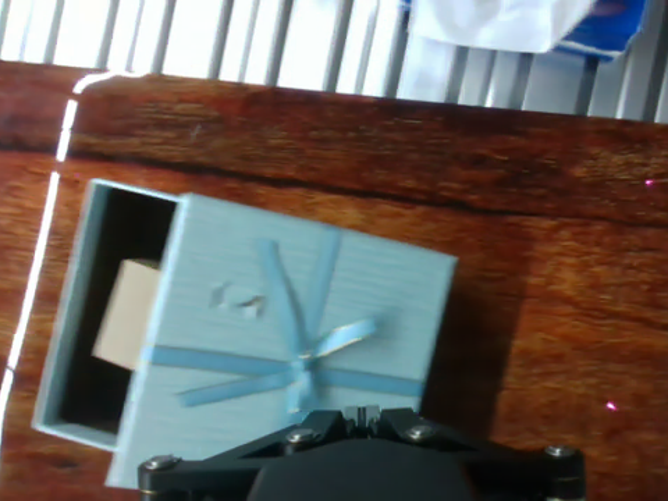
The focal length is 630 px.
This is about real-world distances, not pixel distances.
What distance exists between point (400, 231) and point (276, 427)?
145 millimetres

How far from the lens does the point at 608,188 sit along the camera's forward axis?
1.239 ft

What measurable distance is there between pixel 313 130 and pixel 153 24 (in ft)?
0.437

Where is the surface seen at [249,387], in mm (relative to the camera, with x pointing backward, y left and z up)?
(-330, 43, -71)

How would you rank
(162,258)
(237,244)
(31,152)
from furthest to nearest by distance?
1. (31,152)
2. (162,258)
3. (237,244)

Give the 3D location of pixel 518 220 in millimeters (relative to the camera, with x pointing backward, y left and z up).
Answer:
(-388, -116, 19)

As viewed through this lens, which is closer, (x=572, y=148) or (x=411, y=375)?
(x=411, y=375)

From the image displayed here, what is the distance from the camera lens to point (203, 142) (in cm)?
42.6

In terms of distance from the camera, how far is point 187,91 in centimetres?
42.8

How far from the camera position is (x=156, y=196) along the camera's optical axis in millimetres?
373

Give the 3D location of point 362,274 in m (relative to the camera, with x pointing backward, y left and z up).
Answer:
(-0.337, -0.015, -0.013)

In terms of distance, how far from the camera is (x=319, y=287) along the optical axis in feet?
1.094

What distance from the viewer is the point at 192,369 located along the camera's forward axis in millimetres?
324

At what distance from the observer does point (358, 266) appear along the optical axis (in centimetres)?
33.6

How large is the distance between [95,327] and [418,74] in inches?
9.88

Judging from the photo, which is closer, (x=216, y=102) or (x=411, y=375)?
(x=411, y=375)

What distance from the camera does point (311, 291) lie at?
333 millimetres

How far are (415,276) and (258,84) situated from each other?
0.575 ft

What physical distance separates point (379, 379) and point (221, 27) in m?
0.255

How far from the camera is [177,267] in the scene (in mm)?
319

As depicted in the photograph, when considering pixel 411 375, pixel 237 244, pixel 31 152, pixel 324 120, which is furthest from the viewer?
pixel 31 152

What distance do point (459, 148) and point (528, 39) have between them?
3.10 inches

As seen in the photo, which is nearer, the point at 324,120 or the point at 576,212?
the point at 576,212
